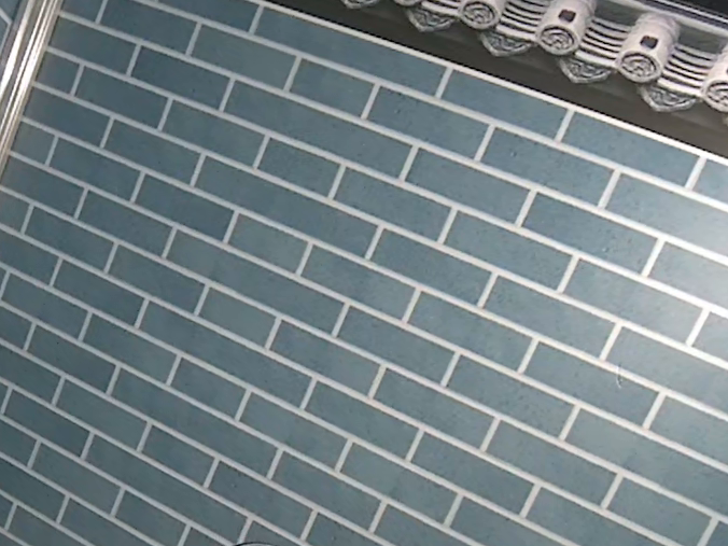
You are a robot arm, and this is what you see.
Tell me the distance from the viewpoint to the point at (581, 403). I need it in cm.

about 75.7 centimeters

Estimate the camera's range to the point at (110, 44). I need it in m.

about 0.843 meters

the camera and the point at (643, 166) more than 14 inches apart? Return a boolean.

true

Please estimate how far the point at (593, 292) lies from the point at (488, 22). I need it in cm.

about 25.7 centimeters

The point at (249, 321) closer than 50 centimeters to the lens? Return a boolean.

false

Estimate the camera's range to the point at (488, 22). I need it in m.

about 0.779 meters

